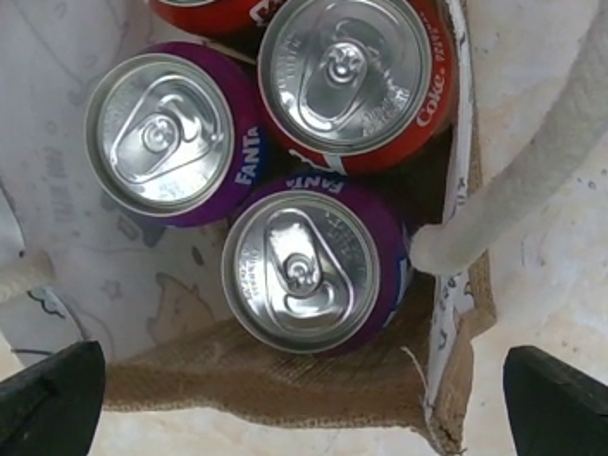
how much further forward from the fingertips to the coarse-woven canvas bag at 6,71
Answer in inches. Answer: Approx. 5.2 inches.
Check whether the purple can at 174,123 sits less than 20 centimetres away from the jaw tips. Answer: Yes.
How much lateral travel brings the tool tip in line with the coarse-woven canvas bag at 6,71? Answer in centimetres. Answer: 11.1 centimetres to the left.
